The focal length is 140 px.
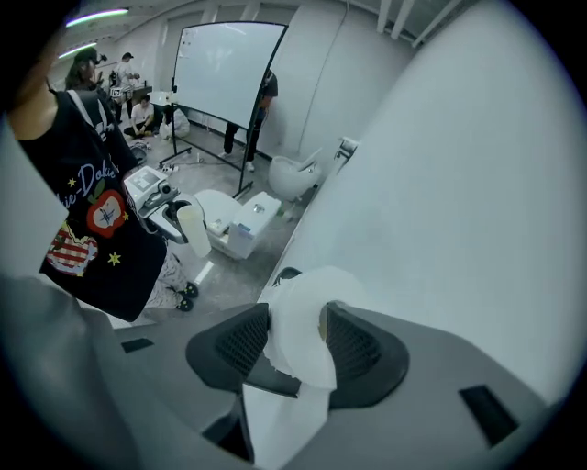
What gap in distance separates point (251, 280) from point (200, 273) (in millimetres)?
482

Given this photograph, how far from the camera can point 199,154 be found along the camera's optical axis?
1807 mm

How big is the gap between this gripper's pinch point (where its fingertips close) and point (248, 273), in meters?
1.253

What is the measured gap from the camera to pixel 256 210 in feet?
2.663

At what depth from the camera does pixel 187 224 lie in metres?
0.198

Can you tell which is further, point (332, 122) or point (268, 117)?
point (268, 117)

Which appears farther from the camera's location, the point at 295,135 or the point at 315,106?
the point at 295,135

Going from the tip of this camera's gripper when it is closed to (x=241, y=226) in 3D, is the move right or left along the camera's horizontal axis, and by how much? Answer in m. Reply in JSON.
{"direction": "left", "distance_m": 0.282}

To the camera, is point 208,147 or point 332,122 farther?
point 208,147

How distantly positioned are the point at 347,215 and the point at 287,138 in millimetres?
2025

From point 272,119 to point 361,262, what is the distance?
234.2 centimetres

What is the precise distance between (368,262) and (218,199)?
1.160 m

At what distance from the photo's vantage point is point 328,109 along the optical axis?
1.365 metres

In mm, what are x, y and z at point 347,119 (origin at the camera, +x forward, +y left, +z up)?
(1354, -649, 1403)

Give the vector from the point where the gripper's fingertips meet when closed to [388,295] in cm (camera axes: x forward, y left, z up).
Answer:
(1.9, -10.8, -1.2)

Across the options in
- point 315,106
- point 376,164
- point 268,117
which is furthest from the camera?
point 268,117

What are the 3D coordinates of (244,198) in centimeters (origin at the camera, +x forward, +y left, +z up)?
(162.6, 61.4, 43.7)

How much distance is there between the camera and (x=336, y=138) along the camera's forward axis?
1.559 m

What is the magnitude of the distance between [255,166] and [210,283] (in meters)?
1.770

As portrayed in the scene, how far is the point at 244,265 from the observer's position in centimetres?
126.5

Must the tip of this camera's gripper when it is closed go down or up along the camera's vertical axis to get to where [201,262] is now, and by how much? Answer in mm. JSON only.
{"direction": "down", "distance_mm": 209}

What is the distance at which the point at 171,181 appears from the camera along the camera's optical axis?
1.424m

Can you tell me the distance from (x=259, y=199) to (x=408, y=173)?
809 millimetres

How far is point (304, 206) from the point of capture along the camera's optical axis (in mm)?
1901

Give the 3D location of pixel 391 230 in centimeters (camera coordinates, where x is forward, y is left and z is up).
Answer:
(17.5, -13.9, 0.5)

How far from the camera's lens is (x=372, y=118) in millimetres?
955

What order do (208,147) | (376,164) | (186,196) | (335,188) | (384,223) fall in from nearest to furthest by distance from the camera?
(384,223) → (186,196) → (376,164) → (335,188) → (208,147)
